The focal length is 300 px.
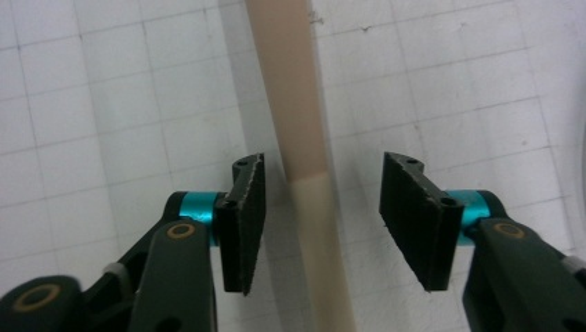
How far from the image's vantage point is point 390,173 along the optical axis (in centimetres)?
8.7

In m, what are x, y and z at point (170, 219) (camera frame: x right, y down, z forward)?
(-0.031, 0.013, 0.075)

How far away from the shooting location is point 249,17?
0.112 m

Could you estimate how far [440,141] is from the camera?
11.2 centimetres

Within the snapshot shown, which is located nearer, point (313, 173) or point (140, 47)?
point (313, 173)

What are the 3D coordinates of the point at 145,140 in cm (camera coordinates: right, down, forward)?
(-5.5, -1.0, 11.2)

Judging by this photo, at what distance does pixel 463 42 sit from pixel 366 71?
0.039 metres

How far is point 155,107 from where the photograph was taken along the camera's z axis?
11.3 centimetres

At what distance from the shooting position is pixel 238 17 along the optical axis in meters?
0.114

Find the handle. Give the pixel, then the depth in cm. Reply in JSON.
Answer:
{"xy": [290, 104], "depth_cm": 9.6}

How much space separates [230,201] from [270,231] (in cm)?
4.3

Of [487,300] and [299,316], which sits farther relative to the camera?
[299,316]

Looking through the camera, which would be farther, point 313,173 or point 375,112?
point 375,112

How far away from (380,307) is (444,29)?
0.107m

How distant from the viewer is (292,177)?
91 millimetres

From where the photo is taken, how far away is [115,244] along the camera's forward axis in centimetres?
11.0

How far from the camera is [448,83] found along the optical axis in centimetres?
11.3

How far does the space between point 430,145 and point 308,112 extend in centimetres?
5.1
